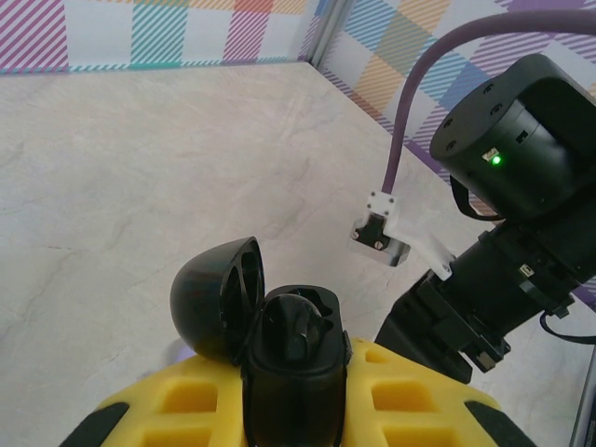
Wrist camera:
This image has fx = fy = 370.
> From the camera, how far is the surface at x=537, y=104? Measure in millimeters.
It's roughly 170 mm from the lens.
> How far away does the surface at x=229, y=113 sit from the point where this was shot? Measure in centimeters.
Around 55.3 cm.
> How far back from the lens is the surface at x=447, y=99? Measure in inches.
Roughly 27.1 in.
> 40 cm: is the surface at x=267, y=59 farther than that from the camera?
Yes.
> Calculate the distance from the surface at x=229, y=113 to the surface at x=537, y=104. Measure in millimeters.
About 451 mm, straight-line.
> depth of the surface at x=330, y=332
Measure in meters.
Its depth is about 0.079 m.
